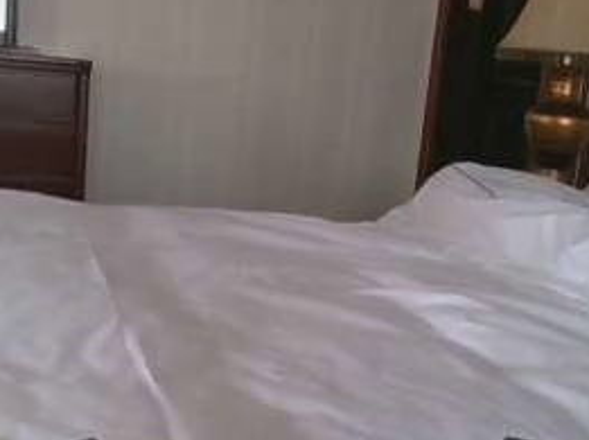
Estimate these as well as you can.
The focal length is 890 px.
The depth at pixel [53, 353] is 0.83 m.
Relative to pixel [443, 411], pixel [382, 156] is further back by 3.28 m.
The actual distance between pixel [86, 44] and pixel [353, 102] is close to 1.18 m.
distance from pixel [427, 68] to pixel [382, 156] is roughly 0.44 m
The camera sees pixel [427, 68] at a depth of 4.05 m.
